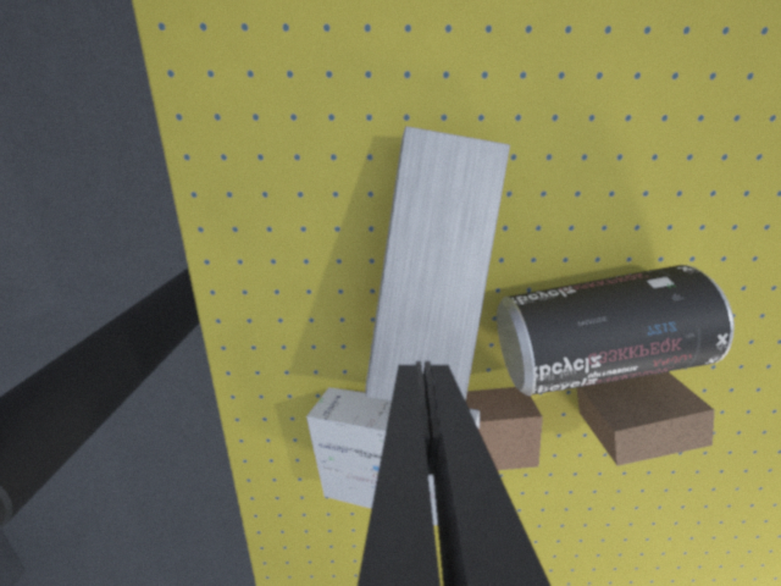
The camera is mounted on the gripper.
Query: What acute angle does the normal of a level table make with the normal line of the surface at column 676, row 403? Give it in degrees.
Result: 90
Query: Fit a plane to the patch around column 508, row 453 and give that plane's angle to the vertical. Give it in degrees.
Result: 90
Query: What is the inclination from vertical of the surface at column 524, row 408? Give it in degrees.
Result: 0
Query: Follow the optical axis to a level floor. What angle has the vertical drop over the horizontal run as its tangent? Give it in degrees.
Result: 67
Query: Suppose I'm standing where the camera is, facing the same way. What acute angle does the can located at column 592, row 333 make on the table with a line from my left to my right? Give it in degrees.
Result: 11
